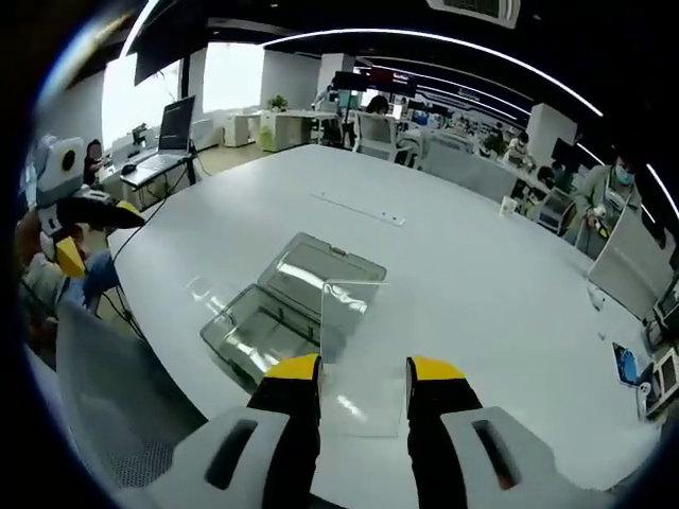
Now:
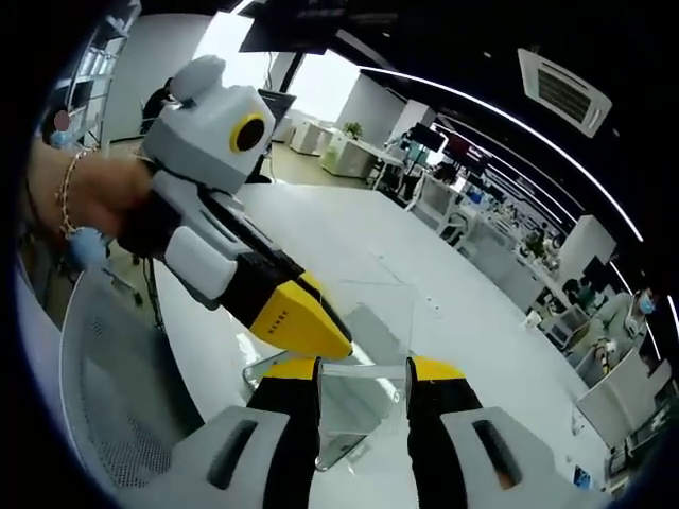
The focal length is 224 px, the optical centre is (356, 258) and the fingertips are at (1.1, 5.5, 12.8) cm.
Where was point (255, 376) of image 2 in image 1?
[216, 334]
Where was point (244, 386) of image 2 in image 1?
[216, 351]
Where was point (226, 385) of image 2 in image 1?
[201, 356]
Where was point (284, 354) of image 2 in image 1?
[244, 298]
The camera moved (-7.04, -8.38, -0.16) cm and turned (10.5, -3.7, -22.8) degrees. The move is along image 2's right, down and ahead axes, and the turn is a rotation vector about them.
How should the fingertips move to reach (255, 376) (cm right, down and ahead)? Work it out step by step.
Match in image 1: (216, 334)
Lens distortion: too large to triangulate
Estimated depth: about 24.0 cm
Right of the camera: about -13.2 cm
Down from the camera: about 15.4 cm
From the fingertips = (right, down, depth) - fingertips = (-13.2, 15.4, 24.0) - (1.1, 5.5, 12.8) = (-14.3, 9.9, 11.2) cm
Would closing now pinch that exact spot? no
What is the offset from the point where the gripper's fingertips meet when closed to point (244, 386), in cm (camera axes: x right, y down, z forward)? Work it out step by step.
Match in image 1: (216, 351)
Lens distortion: too large to triangulate
Estimated depth: about 24.8 cm
Right of the camera: about -15.7 cm
Down from the camera: about 18.0 cm
From the fingertips = (right, down, depth) - fingertips = (-15.7, 18.0, 24.8) - (1.1, 5.5, 12.8) = (-16.8, 12.5, 12.0) cm
Would closing now pinch that exact spot? no
